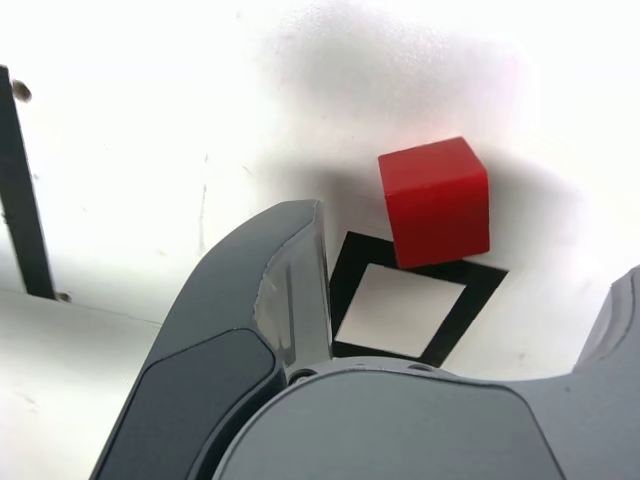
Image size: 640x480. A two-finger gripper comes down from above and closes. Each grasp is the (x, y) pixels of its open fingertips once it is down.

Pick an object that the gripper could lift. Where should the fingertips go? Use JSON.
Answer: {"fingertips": [[363, 205], [496, 178]]}

